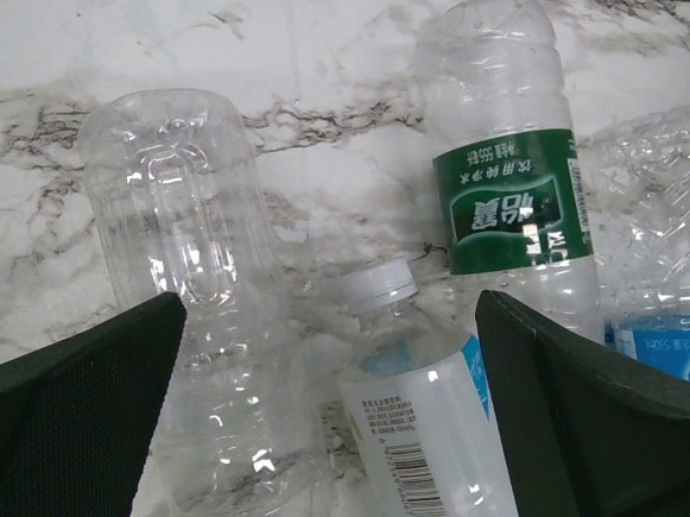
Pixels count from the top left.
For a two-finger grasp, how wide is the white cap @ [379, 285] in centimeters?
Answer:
It measures about 1.6cm.
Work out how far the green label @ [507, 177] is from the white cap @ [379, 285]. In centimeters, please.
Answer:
Approximately 6.9cm.
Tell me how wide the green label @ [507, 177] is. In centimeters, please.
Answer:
5.9cm
